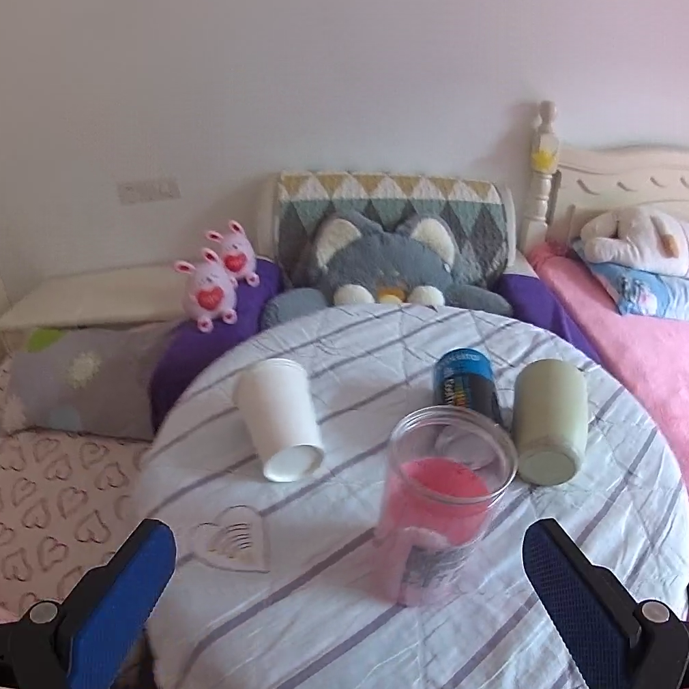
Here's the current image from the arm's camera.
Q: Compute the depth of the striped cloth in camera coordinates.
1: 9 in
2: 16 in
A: 1
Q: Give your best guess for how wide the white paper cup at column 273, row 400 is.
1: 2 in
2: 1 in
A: 1
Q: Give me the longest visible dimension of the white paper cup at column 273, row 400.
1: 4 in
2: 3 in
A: 1
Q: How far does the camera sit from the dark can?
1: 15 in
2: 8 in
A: 1
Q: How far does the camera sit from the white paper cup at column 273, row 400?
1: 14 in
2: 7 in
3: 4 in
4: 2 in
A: 1
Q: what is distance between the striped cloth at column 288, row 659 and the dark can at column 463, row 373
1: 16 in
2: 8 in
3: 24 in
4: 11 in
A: 4
